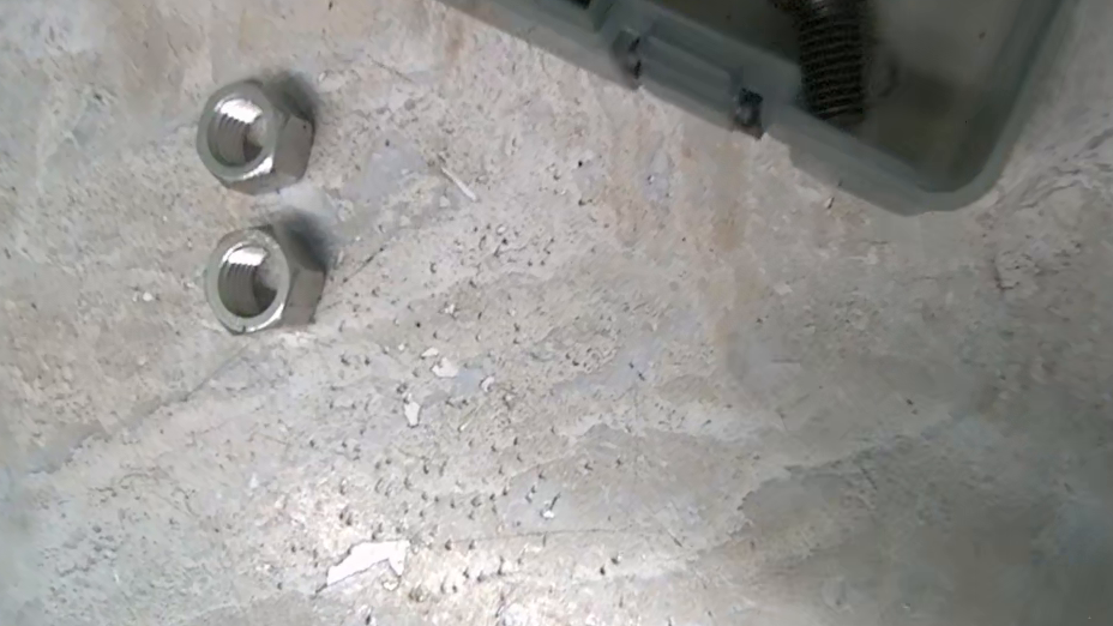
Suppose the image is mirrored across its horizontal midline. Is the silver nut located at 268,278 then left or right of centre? left
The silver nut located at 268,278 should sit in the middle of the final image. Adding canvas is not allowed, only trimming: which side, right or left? right
